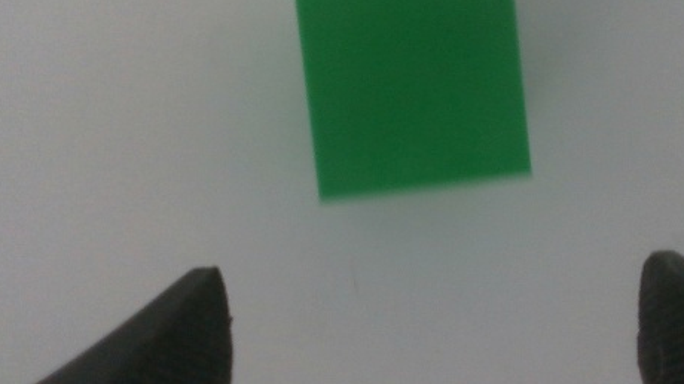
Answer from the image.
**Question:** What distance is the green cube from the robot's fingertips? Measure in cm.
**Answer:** about 6.2 cm

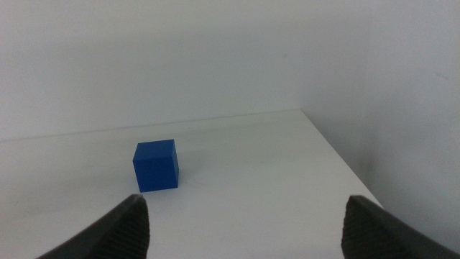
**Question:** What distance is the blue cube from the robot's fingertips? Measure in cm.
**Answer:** about 32.9 cm

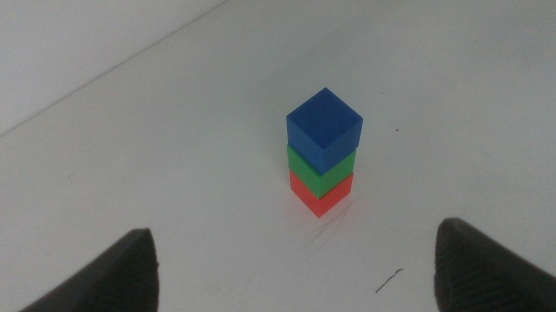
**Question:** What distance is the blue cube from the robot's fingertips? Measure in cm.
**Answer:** about 28.5 cm

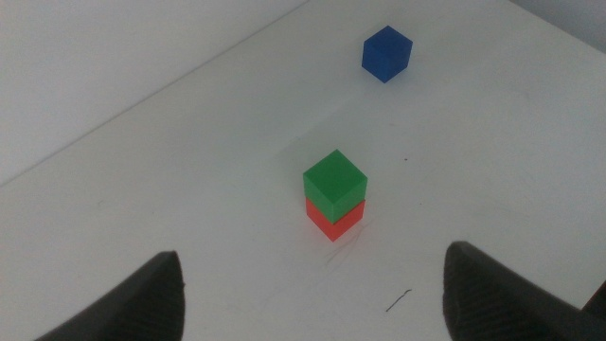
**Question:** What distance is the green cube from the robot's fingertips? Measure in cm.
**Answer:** about 32.1 cm

